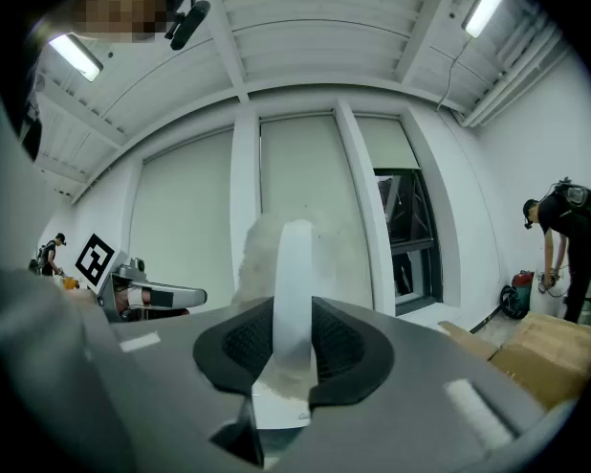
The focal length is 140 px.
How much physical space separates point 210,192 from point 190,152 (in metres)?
0.676

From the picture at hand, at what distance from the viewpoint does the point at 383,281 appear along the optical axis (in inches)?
34.54

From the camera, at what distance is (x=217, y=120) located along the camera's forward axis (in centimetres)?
119.1

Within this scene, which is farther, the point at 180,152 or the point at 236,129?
the point at 180,152

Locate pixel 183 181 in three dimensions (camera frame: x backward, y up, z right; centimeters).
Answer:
(-124.7, 57.0, -119.3)

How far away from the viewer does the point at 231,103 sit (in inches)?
45.64

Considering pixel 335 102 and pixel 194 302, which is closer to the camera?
pixel 194 302

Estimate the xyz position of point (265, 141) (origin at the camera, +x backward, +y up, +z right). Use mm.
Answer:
(-1238, 929, -300)

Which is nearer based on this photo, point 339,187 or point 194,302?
point 194,302

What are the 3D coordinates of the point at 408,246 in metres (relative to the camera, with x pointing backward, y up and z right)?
(-1.172, -0.106, 1.089)

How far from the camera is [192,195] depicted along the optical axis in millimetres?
1218

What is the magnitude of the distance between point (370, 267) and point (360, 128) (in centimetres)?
140.1

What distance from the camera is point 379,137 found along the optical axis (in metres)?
1.206

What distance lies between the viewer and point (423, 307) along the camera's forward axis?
110.4 cm

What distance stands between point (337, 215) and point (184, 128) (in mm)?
1946

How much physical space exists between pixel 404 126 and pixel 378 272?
170.5cm

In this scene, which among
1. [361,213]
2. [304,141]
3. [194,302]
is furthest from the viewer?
[304,141]

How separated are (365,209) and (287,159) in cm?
80.4

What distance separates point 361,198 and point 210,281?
1422mm

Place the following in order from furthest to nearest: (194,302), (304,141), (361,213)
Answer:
(304,141), (361,213), (194,302)

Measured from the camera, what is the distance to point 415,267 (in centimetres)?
134.0

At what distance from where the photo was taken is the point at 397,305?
1.251 m

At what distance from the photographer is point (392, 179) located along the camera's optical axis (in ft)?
4.430
